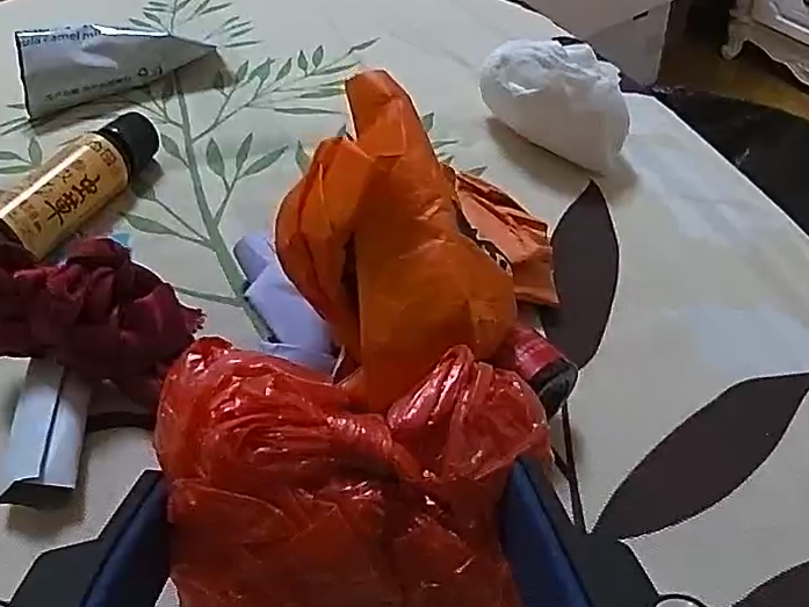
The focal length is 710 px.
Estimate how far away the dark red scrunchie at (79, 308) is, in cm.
17.2
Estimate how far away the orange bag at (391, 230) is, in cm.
14.3
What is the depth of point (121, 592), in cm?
8.9
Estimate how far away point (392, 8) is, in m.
0.351
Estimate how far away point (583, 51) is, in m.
0.226
